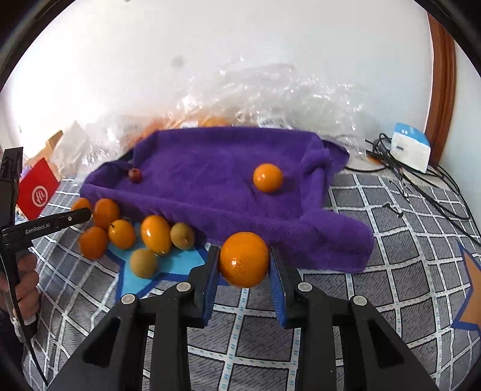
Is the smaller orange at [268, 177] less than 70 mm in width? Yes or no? yes
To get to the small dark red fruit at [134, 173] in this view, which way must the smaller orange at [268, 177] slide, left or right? left
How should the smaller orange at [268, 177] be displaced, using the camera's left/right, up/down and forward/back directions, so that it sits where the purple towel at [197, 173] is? left 93 mm / up 16 mm / forward 60 mm
